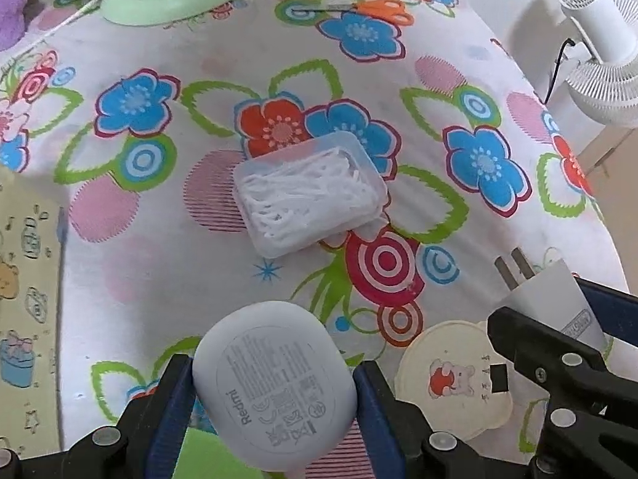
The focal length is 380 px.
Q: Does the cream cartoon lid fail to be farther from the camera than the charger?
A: no
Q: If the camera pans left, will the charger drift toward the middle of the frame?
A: no
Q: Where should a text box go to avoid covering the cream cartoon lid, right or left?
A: left
